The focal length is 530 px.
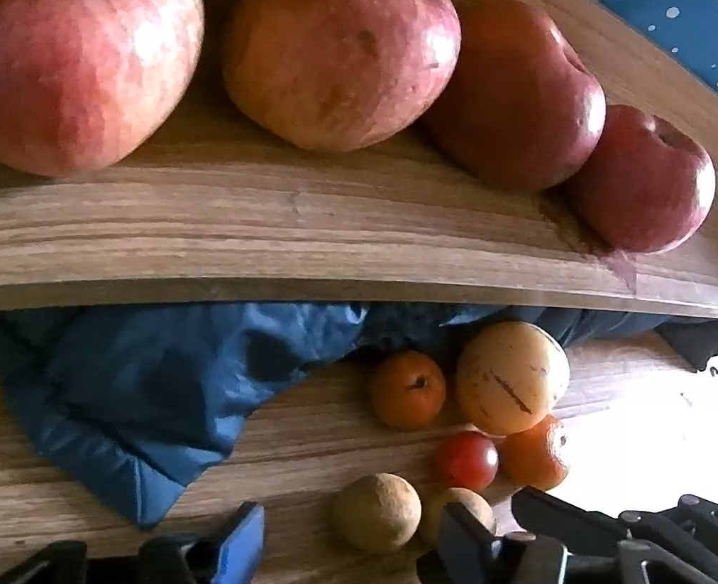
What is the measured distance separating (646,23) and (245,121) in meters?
0.202

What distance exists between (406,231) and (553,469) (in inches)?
4.52

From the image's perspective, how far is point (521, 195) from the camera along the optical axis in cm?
19.4

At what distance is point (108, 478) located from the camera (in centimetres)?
13.5

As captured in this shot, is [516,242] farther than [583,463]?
No

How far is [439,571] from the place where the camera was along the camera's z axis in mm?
156

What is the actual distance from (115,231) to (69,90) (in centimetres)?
3.9

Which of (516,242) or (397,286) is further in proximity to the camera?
(516,242)

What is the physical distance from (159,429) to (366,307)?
7.1 cm

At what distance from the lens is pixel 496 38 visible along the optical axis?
0.494 feet

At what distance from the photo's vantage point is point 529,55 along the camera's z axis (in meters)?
0.149

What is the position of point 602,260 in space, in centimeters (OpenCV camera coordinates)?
(10.0, -1.6, 20.1)

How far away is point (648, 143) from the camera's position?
17.6 cm

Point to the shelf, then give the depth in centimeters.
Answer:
(207, 249), 12.3 centimeters

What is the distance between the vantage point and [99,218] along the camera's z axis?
0.376 ft

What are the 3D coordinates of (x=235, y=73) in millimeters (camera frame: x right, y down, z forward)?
(-32, -60, 130)

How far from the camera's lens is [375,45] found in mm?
119
